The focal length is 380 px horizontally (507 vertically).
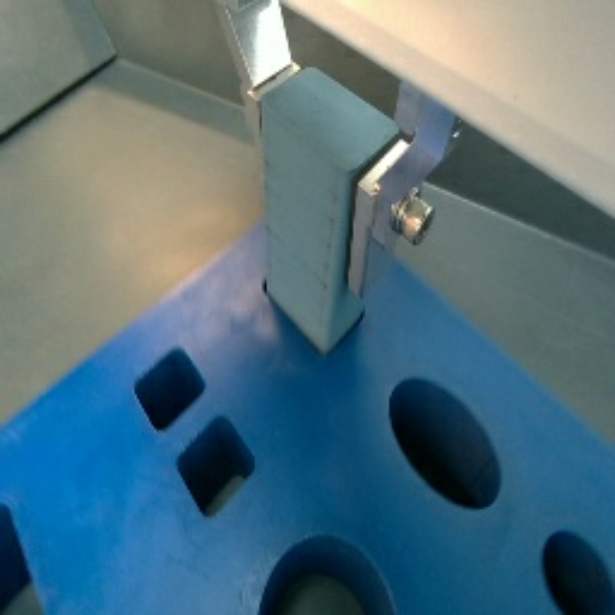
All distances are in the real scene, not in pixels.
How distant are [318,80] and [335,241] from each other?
0.04 metres

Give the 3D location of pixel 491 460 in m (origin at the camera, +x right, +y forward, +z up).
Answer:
(0.073, 0.142, -0.044)

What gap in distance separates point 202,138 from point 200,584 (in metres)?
0.28

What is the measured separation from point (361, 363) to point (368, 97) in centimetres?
19.4

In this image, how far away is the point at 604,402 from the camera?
0.21 m

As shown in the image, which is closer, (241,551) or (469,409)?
(241,551)

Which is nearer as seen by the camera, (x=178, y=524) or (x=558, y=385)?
(x=178, y=524)

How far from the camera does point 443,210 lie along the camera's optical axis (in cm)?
28.1

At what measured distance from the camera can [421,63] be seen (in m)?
0.07

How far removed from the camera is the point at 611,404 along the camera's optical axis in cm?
20.6

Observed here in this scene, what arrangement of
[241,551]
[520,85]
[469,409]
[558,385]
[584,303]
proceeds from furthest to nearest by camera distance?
[584,303]
[558,385]
[469,409]
[241,551]
[520,85]

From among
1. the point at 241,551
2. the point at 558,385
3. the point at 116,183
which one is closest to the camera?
the point at 241,551

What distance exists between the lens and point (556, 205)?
259mm

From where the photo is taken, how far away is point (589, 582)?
0.421ft

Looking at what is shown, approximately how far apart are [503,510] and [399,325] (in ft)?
0.22

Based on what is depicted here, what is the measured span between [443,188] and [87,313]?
26.2 cm

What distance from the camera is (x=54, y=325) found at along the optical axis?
0.745 feet

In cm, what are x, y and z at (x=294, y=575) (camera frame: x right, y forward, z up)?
(-0.2, 14.5, -7.8)

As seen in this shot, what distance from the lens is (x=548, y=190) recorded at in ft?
0.84

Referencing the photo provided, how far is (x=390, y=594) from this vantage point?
11.6cm

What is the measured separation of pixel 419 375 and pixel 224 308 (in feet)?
0.29

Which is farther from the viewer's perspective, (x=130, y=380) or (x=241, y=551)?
(x=130, y=380)

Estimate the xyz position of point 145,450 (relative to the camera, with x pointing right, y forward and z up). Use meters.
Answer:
(-0.058, 0.140, -0.040)
